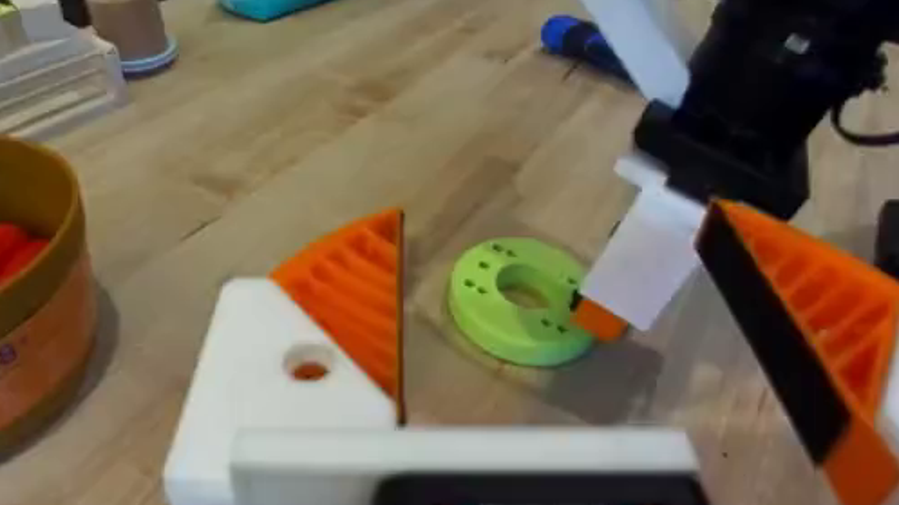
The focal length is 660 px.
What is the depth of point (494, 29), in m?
0.723
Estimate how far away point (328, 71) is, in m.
0.617
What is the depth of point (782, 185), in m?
0.247
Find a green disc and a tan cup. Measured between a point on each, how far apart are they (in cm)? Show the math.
Green disc: at (530, 335), depth ≈ 35.4 cm
Tan cup: at (125, 17), depth ≈ 55.4 cm
Offset across the image ≈ 37.4 cm
Depth offset = 55.4 - 35.4 = 20.0 cm
Total distance = √(offset across the image² + depth offset²) = √(37.4² + 20.0²) = 42.4 cm
